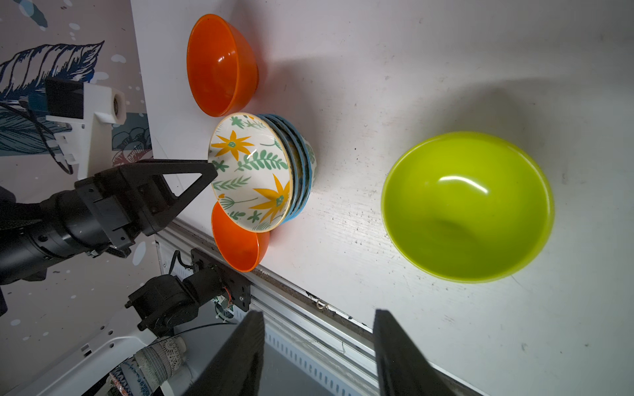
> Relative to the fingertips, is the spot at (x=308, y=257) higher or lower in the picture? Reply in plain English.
The spot at (x=308, y=257) is higher in the picture.
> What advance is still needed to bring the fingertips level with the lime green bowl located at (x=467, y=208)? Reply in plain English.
11.6 centimetres forward.
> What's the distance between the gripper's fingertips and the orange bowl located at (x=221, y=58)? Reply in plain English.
34.7 centimetres away.
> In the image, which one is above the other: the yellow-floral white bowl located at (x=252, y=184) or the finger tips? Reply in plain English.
The yellow-floral white bowl located at (x=252, y=184) appears above the finger tips in the image.
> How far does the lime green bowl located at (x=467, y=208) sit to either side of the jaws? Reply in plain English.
About 13.6 centimetres to the right, I think.
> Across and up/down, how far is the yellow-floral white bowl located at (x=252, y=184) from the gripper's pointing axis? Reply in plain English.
Shift 8.5 centimetres to the left and 2.6 centimetres down.
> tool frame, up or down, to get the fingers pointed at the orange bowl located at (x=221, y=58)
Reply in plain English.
In the gripper frame, pointing straight at the orange bowl located at (x=221, y=58) requires the gripper to move up.
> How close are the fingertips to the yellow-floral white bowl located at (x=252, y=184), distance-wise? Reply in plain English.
My estimate: 21.3 centimetres.
